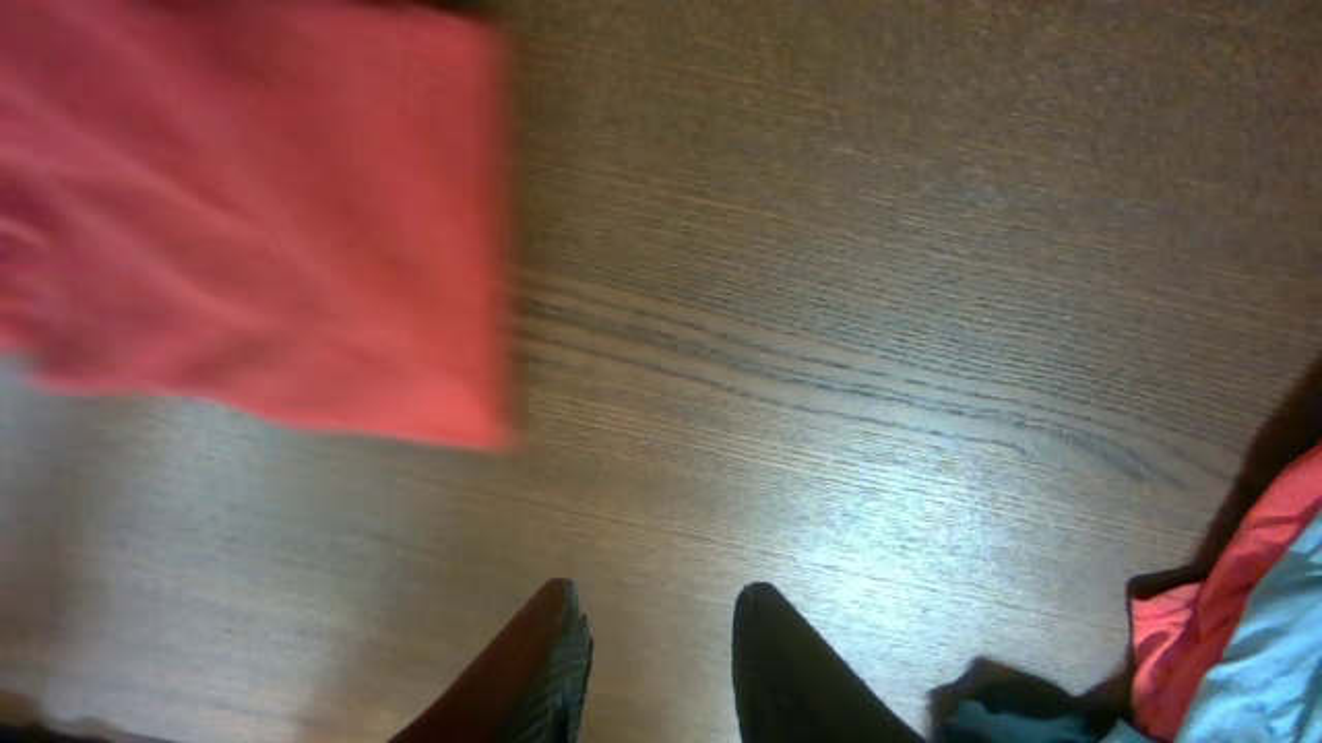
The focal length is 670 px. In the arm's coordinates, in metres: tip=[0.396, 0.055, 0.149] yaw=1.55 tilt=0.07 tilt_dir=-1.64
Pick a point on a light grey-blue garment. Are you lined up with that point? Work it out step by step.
Light grey-blue garment: pixel (1254, 704)
Going straight down, the gripper lands at: (690, 285)
Offset right in the picture ≈ 0.225 m
Offset up in the picture ≈ -0.154 m
Picture right, in the arm's axes = (cos(yaw), sin(yaw)) = (cos(1.55), sin(1.55)) = (0.021, 1.000)
Picture up, in the arm's axes = (-sin(yaw), cos(yaw)) = (-1.000, 0.021)
Move = offset right × picture right + offset up × picture up = 0.225 × (0.021, 1.000) + (-0.154) × (-1.000, 0.021) = (0.159, 0.222) m
Target = tip + move = (0.396, 0.055) + (0.159, 0.222) = (0.555, 0.277) m
Length of the move = √(0.159² + 0.222²) = 0.273 m
Lined up (within 0.02 m)? 0.273 ≥ 0.02, so no
